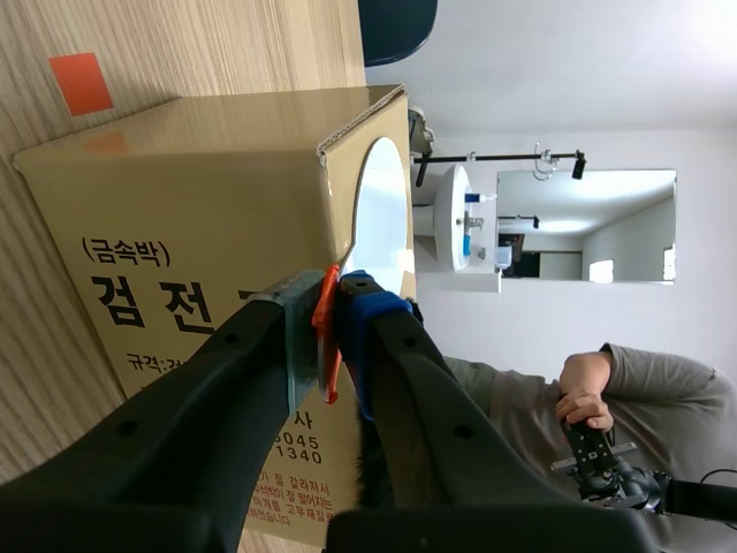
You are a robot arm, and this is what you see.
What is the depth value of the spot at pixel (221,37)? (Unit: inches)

~9.4 inches.

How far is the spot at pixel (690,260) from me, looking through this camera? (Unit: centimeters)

~216.3 centimeters.

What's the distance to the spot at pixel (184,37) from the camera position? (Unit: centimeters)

~21.2 centimeters.

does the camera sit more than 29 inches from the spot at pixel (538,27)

Yes.

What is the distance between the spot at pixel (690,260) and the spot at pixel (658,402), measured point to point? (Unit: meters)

~1.726 meters.

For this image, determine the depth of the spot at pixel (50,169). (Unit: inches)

~5.2 inches.

